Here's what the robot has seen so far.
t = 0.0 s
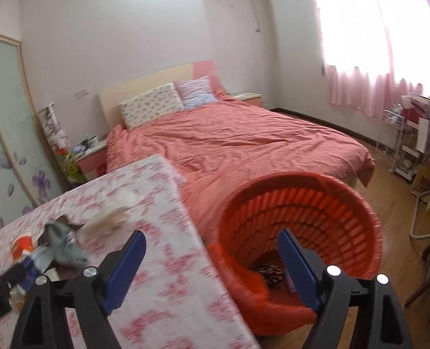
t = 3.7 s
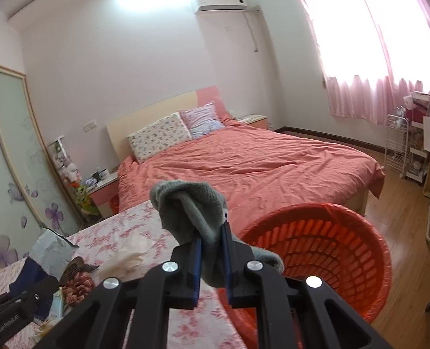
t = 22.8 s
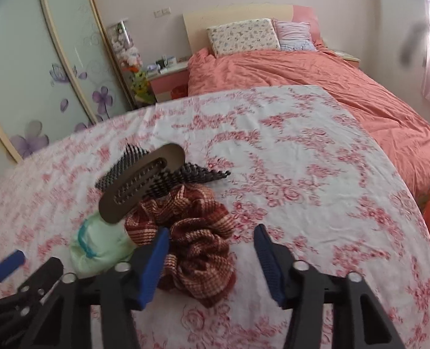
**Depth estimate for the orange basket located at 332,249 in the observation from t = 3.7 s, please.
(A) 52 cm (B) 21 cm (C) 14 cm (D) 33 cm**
D

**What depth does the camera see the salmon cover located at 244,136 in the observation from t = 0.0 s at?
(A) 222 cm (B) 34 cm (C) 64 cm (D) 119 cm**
D

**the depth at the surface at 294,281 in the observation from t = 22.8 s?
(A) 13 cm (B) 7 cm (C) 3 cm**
B

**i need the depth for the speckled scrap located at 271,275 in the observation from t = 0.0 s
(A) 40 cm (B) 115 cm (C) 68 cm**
A

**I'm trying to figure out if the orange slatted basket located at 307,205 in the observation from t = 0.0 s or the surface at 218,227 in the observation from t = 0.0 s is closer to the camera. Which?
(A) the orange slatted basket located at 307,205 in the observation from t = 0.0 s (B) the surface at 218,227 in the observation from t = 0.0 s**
B

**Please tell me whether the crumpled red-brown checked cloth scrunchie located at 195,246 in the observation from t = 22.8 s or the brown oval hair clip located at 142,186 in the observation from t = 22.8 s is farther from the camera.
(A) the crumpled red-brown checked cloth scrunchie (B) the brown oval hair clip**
B

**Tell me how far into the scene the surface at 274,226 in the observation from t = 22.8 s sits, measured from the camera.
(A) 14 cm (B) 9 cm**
A

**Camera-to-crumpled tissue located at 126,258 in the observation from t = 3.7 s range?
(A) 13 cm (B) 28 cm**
B

